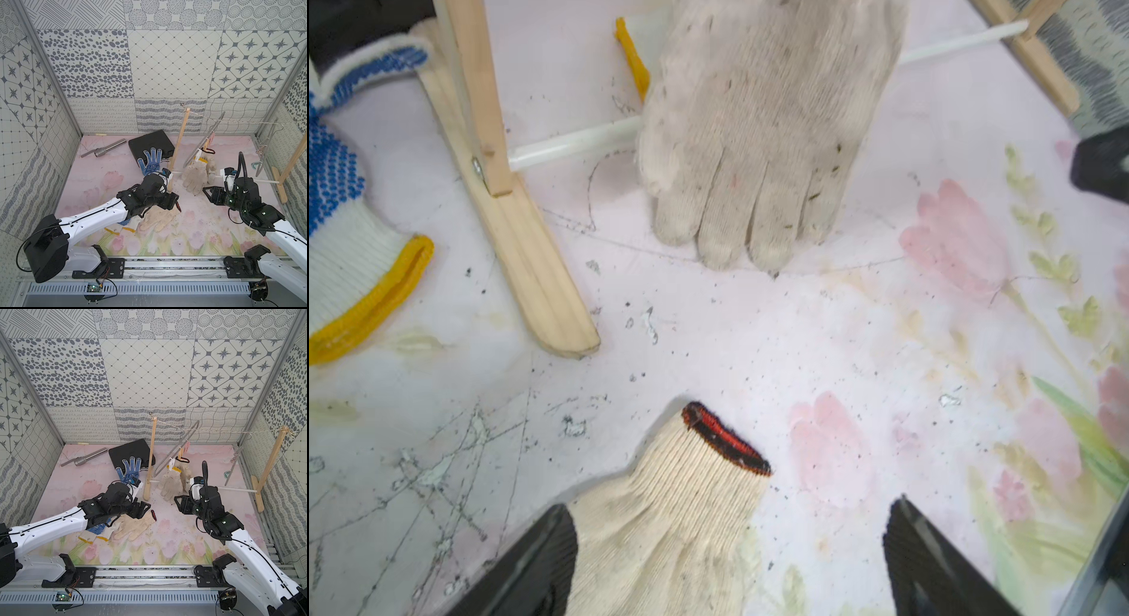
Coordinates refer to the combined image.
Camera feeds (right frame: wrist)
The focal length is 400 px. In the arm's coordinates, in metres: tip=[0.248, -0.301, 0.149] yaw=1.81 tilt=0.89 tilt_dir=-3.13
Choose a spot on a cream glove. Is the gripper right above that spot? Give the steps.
Cream glove: at (661, 545)
Spot straight below the gripper: (664, 499)
Offset right in the picture ≈ 0.000 m
Offset up in the picture ≈ -0.021 m
Picture right, in the arm's axes = (cos(yaw), sin(yaw)) = (cos(1.81), sin(1.81)) = (-0.237, 0.972)
Picture up, in the arm's axes = (-sin(yaw), cos(yaw)) = (-0.972, -0.237)
Move = offset right * picture right + offset up * picture up = 0.000 * (-0.237, 0.972) + (-0.021) * (-0.972, -0.237) = (0.020, 0.005) m
Target = tip + move = (0.248, -0.301) + (0.020, 0.005) = (0.268, -0.296) m
Length of the move = sqrt(0.020^2 + 0.005^2) = 0.021 m
Lined up (within 0.02 m)? 0.021 >= 0.02, so no
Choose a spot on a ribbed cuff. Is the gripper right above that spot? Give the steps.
Ribbed cuff: at (711, 463)
Spot straight below the gripper: (664, 499)
Offset right in the picture ≈ 0.026 m
Offset up in the picture ≈ 0.016 m
Picture right, in the arm's axes = (cos(yaw), sin(yaw)) = (cos(1.81), sin(1.81)) = (-0.237, 0.972)
Picture up, in the arm's axes = (-sin(yaw), cos(yaw)) = (-0.972, -0.237)
Move = offset right * picture right + offset up * picture up = 0.026 * (-0.237, 0.972) + 0.016 * (-0.972, -0.237) = (-0.022, 0.021) m
Target = tip + move = (0.248, -0.301) + (-0.022, 0.021) = (0.226, -0.280) m
Length of the move = sqrt((-0.022)^2 + 0.021^2) = 0.030 m
Lined up (within 0.02 m)? 0.030 >= 0.02, so no
